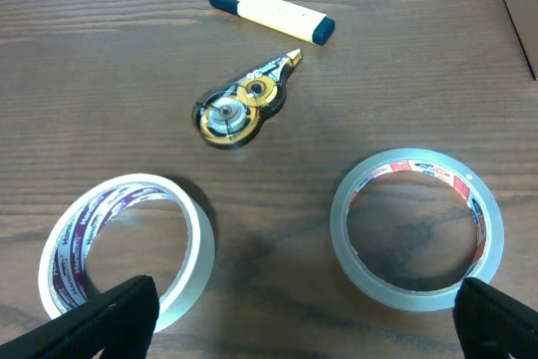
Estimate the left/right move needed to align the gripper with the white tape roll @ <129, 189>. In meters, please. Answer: 0.107 meters left.
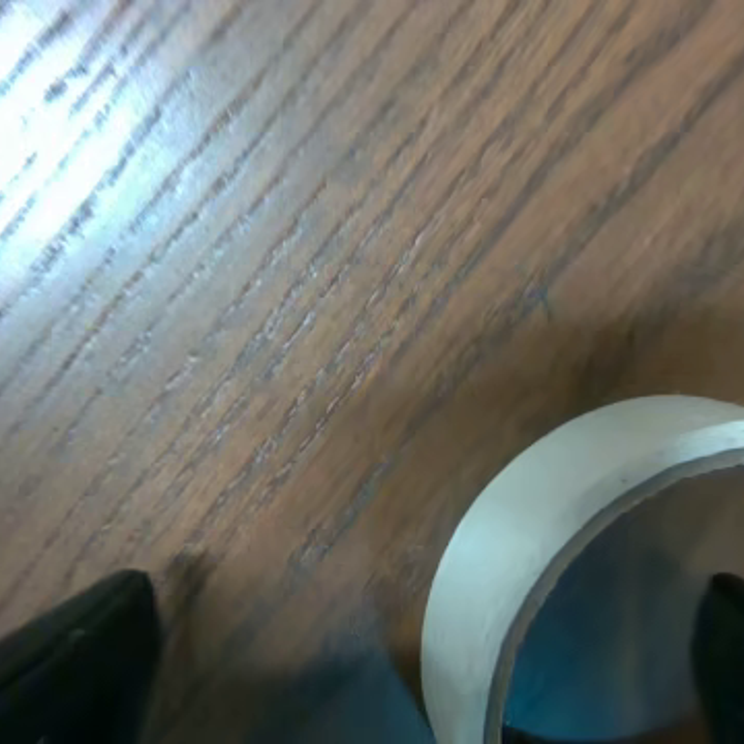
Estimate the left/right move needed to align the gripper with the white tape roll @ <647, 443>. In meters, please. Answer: 0.034 meters right.
